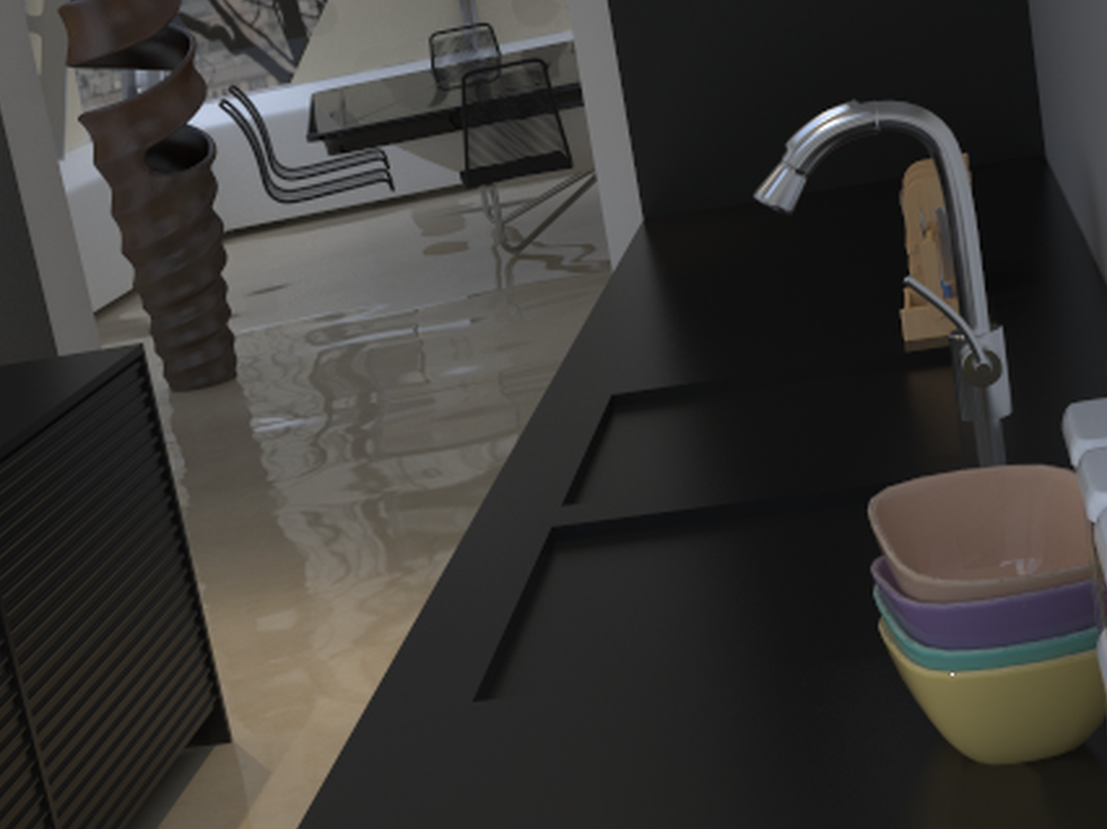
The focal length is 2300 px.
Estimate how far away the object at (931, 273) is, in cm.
331.2
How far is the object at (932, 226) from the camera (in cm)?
353.1
